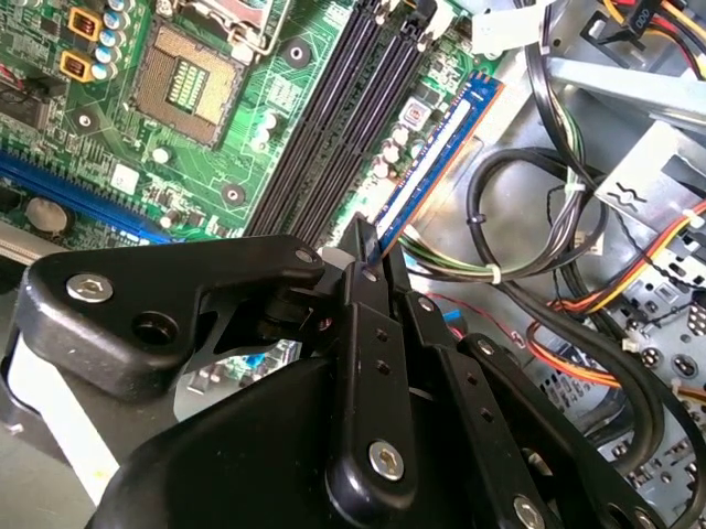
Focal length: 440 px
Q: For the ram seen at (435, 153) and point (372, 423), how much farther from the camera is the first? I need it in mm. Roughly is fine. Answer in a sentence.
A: Measured from the camera, the ram seen at (435, 153) sits behind point (372, 423) by 72 millimeters.
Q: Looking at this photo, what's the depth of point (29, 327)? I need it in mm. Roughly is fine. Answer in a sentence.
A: The depth of point (29, 327) is 65 millimeters.
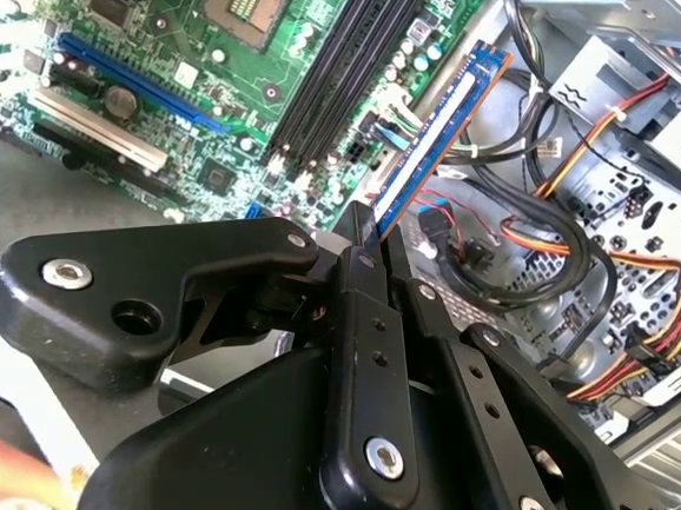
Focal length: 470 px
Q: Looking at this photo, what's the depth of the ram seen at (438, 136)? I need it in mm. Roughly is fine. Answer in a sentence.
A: The depth of the ram seen at (438, 136) is 142 millimeters.
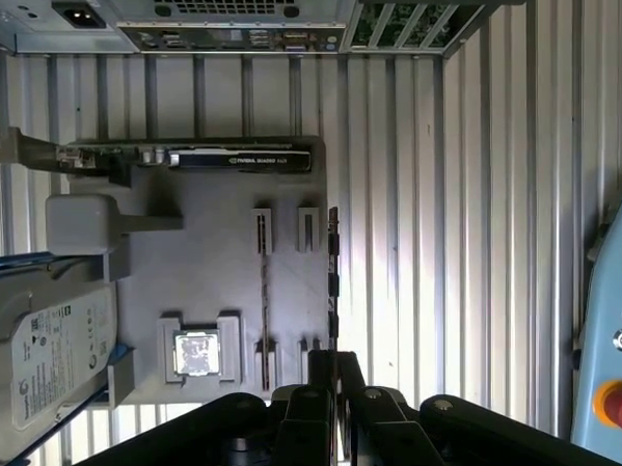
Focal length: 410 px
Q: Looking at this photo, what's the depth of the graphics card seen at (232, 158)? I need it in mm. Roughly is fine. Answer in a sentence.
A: The depth of the graphics card seen at (232, 158) is 259 millimeters.
